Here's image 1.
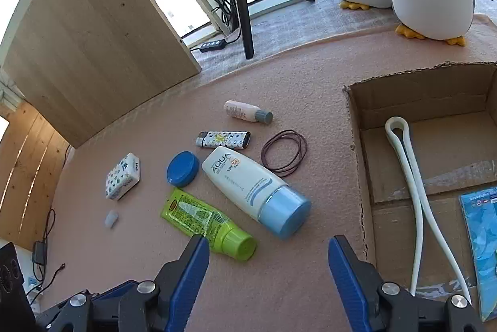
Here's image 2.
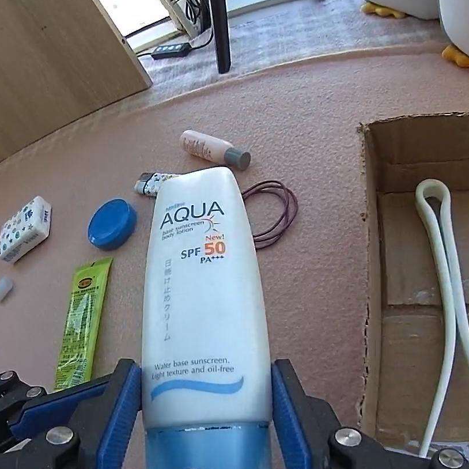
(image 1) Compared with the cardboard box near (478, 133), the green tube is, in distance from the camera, farther.
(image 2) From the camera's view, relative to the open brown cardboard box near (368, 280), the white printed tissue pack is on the left.
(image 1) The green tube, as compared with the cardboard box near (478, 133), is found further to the left in the image.
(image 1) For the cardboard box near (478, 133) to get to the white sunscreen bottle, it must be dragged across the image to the left.
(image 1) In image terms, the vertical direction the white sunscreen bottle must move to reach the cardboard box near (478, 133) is up.
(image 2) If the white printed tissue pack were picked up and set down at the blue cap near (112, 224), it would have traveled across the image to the right.
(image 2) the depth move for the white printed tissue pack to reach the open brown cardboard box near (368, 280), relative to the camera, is closer
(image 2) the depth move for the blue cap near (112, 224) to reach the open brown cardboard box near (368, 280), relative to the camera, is closer
